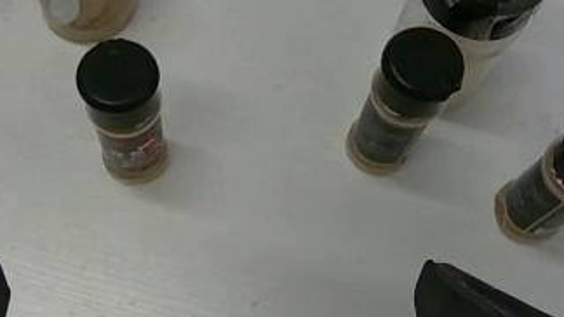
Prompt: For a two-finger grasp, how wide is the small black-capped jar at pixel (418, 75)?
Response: About 3.5 cm.

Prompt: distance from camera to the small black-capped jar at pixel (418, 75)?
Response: 33.0 cm.

